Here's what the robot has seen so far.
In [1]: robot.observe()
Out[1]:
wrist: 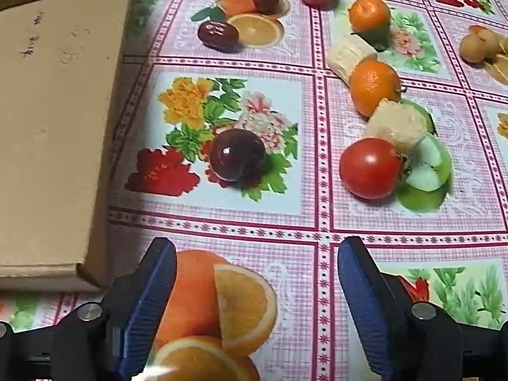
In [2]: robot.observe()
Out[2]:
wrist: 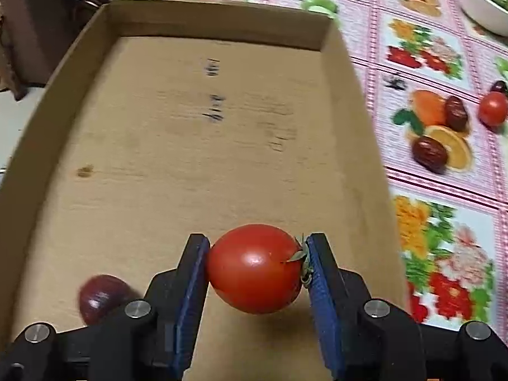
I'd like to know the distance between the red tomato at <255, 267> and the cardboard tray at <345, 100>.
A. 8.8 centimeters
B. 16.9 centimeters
B.

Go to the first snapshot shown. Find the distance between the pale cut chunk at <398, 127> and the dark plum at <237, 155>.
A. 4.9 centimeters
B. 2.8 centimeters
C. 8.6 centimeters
C.

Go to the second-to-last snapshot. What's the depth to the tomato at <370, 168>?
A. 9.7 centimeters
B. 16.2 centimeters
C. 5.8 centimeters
B.

